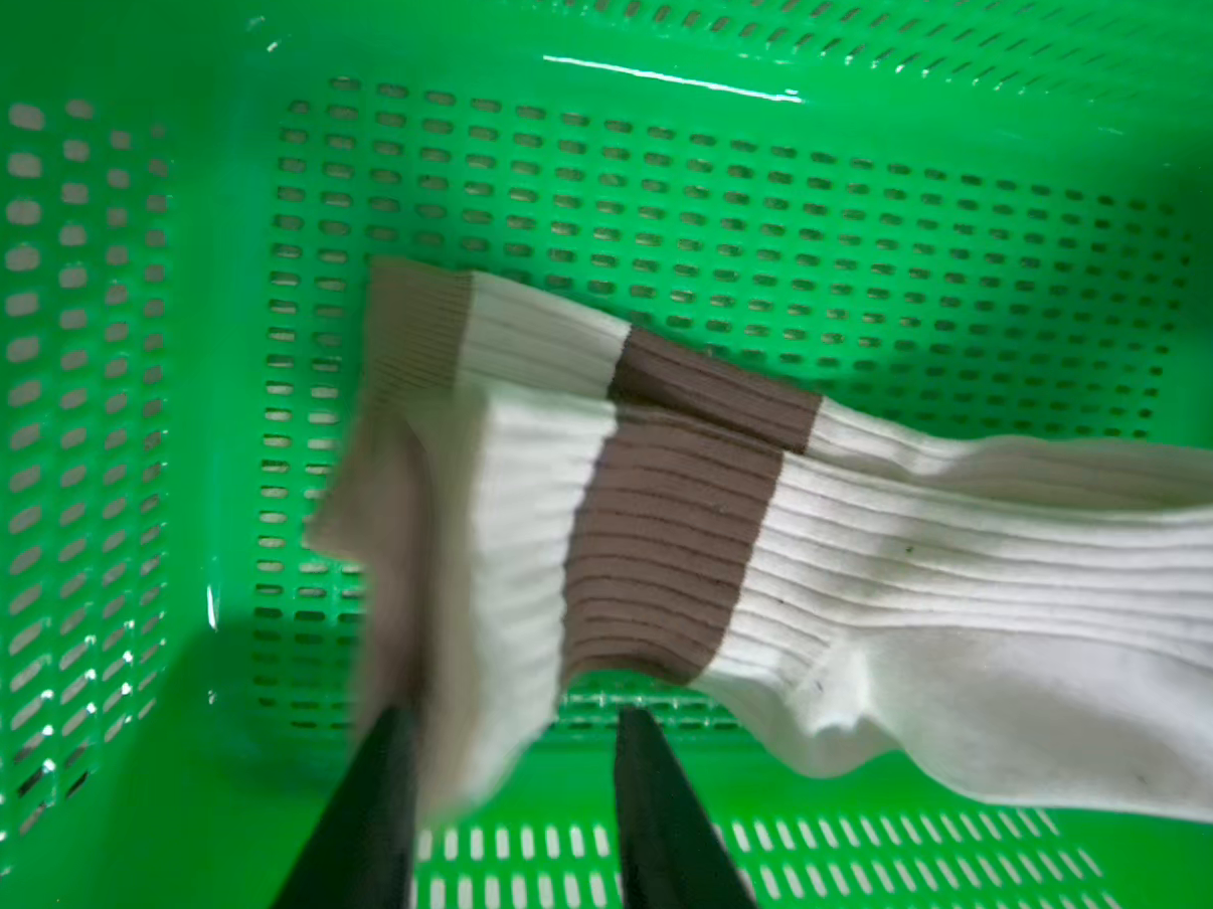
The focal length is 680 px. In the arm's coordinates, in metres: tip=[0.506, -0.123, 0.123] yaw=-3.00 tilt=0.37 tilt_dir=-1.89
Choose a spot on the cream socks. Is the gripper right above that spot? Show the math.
Cream socks: at (751, 529)
Spot straight below the gripper: (500, 592)
Offset right in the picture: about 0.069 m
Offset up in the picture: about -0.001 m
Picture right, in the arm's axes = (cos(yaw), sin(yaw)) = (cos(-3.00), sin(-3.00)) = (-0.990, -0.141)
Picture up, in the arm's axes = (-sin(yaw), cos(yaw)) = (0.141, -0.990)
Move = offset right * picture right + offset up * picture up = 0.069 * (-0.990, -0.141) + (-0.001) * (0.141, -0.990) = (-0.068, -0.009) m
New position = tip + move = (0.506, -0.123) + (-0.068, -0.009) = (0.438, -0.132) m
Distance to move = sqrt((-0.068)^2 + (-0.009)^2) = 0.069 m
Lined up (within 0.02 m)? 0.069 >= 0.02, so no
